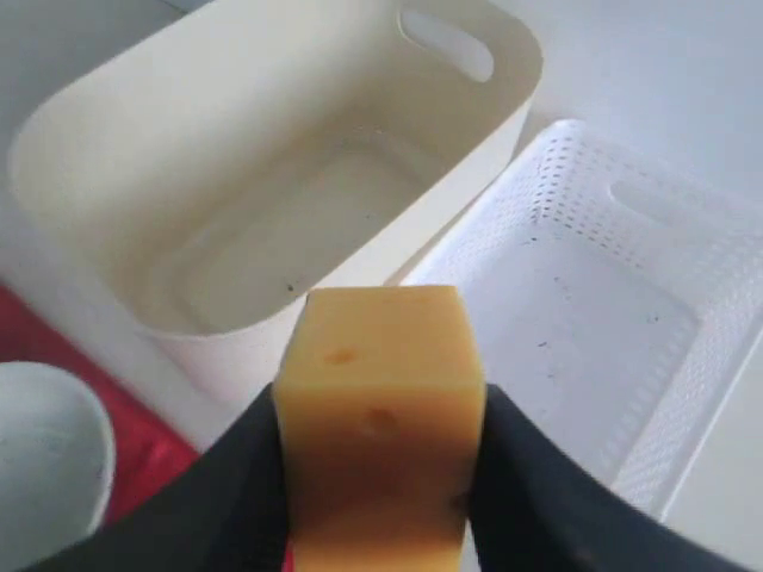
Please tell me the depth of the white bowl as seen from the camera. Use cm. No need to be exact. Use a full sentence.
The distance from the camera to the white bowl is 34 centimetres.
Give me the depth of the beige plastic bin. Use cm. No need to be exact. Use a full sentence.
The beige plastic bin sits 41 centimetres from the camera.
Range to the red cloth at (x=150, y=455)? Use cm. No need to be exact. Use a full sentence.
The picture puts the red cloth at (x=150, y=455) at a depth of 33 centimetres.
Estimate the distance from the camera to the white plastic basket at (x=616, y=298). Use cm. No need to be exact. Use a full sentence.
Looking through the camera, the white plastic basket at (x=616, y=298) is about 38 centimetres away.
